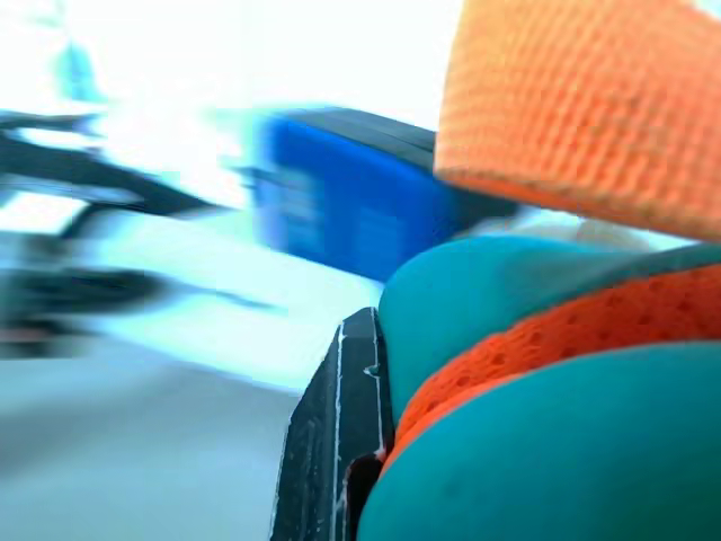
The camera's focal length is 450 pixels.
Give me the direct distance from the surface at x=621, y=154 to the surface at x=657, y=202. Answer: That's roughly 0.008 m.
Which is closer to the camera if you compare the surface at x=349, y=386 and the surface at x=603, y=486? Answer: The surface at x=603, y=486, by the look of it.
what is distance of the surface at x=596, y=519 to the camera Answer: The surface at x=596, y=519 sits about 0.043 m away.
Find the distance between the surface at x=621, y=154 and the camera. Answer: 0.063 m, roughly.
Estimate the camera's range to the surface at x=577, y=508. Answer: That's 0.044 m.
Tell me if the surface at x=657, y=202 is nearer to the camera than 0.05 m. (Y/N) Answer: N
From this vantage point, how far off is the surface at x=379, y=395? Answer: The depth is 0.066 m.
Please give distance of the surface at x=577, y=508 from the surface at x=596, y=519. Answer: About 0.002 m apart.
